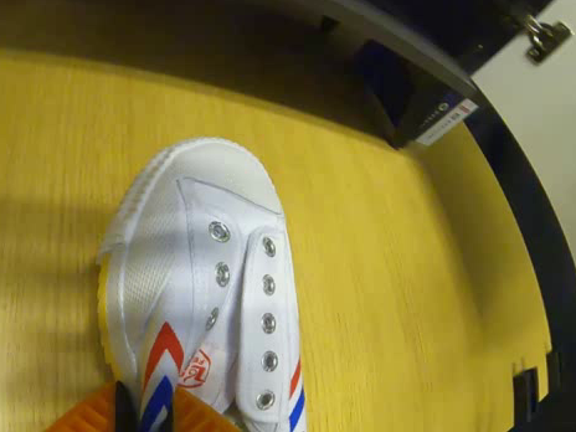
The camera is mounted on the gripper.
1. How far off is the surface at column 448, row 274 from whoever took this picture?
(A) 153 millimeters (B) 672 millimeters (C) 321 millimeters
(C) 321 millimeters
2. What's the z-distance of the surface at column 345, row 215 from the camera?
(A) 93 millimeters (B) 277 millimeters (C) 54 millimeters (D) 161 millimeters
(B) 277 millimeters
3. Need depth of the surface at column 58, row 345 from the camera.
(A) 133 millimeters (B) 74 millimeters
(A) 133 millimeters
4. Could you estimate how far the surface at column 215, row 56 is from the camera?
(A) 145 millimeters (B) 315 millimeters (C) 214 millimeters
(B) 315 millimeters
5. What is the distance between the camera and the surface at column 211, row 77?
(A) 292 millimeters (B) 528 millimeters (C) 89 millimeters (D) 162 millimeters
(A) 292 millimeters
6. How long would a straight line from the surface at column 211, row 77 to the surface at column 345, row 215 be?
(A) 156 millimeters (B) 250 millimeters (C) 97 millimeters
(A) 156 millimeters
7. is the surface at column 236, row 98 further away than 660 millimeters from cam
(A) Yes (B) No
(B) No
